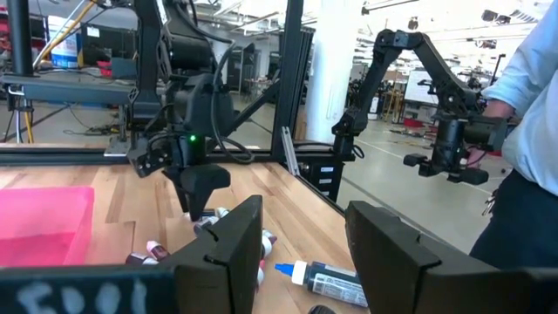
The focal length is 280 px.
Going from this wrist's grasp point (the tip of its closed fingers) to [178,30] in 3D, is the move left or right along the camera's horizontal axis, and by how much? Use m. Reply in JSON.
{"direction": "left", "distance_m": 0.124}

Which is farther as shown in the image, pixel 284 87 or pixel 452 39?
pixel 452 39

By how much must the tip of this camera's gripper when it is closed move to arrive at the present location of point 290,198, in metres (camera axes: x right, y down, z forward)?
(0.008, 0.051, 0.421)

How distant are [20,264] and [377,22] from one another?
4768mm

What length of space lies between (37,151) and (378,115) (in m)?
3.952

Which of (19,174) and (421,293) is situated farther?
(19,174)

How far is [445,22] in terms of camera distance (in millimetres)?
3810

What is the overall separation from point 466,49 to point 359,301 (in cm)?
457.7

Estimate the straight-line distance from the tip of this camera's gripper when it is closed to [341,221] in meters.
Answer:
0.392

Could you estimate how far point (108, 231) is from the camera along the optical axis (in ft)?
1.177

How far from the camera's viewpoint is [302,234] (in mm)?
427

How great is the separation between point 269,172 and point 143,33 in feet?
1.217

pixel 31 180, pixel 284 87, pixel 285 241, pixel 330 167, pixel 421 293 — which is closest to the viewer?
pixel 421 293

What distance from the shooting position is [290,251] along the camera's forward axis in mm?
383

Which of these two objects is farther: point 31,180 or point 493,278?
point 31,180

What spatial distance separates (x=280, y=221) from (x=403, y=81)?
3.897 metres

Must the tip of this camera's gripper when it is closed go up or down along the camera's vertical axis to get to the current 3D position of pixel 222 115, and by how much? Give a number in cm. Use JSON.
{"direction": "up", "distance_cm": 7.3}

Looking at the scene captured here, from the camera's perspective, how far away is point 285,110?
29.37 inches

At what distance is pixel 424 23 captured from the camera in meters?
3.941

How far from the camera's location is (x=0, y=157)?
0.525 m

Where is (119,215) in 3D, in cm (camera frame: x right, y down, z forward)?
(-22.7, 7.7, 39.2)

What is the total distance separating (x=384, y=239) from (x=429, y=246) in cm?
1.1

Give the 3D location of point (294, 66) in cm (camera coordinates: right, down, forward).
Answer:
(3.3, -23.8, 71.4)

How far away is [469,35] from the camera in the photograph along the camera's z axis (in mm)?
3737

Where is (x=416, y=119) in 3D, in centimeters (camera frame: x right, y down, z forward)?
(178.0, -55.1, 370.6)

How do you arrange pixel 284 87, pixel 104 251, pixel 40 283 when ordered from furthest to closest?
pixel 284 87
pixel 104 251
pixel 40 283

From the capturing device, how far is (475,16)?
3.633m
